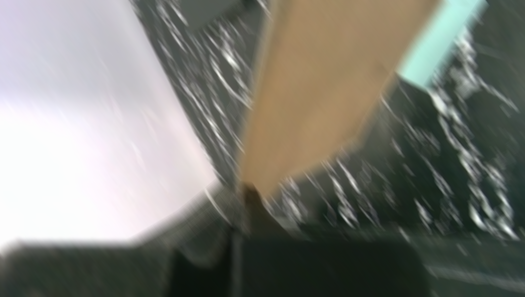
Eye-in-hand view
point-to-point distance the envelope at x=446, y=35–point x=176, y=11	50 cm.
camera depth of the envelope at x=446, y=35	32 cm.
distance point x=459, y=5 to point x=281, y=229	33 cm.
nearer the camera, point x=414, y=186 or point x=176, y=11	Point x=414, y=186.
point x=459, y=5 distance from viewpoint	30 cm.
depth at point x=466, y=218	39 cm.
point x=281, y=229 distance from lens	9 cm.
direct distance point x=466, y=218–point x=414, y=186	7 cm.
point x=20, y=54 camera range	62 cm.
